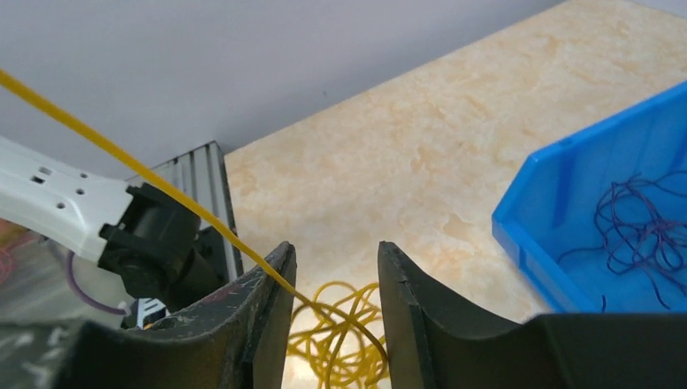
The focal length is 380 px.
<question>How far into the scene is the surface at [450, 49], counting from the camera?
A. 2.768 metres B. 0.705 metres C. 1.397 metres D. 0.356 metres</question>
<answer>B</answer>
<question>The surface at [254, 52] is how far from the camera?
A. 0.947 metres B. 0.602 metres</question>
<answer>B</answer>
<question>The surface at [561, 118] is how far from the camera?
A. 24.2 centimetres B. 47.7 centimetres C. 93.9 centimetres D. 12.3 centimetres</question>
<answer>B</answer>
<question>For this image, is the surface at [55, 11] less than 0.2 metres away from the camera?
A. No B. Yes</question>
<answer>A</answer>
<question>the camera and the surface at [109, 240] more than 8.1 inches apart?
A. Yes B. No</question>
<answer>A</answer>
